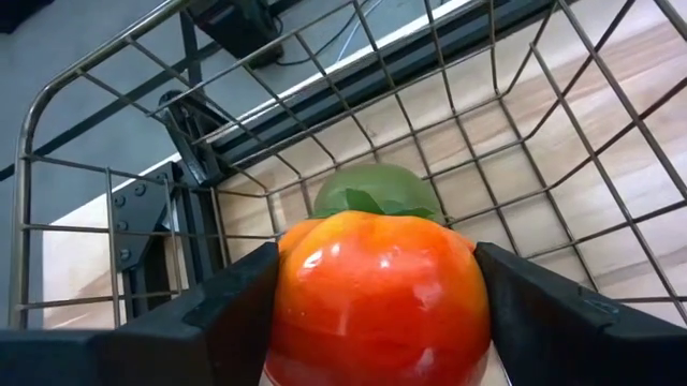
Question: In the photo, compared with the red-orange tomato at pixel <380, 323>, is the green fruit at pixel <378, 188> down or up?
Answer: up

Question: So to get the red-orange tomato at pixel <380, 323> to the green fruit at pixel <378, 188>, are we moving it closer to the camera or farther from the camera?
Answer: farther

